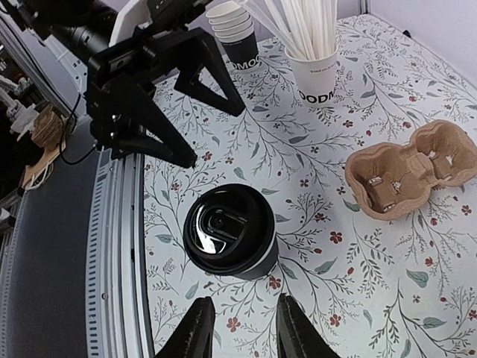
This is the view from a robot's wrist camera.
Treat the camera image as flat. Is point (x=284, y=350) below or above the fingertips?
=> Below.
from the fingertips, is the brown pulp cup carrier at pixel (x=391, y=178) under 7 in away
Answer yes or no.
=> No.
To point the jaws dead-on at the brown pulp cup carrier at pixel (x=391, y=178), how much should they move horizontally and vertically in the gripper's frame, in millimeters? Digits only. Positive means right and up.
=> [214, -48]
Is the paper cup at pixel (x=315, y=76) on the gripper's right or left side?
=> right
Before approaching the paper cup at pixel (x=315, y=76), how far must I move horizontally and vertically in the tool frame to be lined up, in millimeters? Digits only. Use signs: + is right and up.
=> [119, 75]
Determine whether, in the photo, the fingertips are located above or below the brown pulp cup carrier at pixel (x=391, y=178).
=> Below.
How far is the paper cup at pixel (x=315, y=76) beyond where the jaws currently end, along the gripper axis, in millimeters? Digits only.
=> 334
